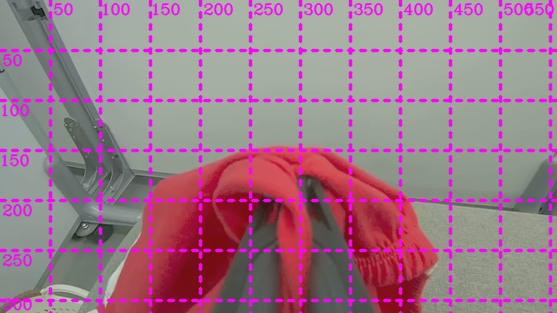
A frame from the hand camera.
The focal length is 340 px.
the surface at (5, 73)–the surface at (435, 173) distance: 84.7 cm
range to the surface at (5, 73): 58.1 cm
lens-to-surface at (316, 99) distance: 63.6 cm
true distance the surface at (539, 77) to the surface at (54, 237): 97.2 cm
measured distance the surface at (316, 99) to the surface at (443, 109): 23.0 cm
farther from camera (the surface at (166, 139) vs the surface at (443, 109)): The surface at (166, 139)
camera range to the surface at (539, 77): 52.7 cm
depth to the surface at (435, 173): 69.9 cm
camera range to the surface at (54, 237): 70.6 cm
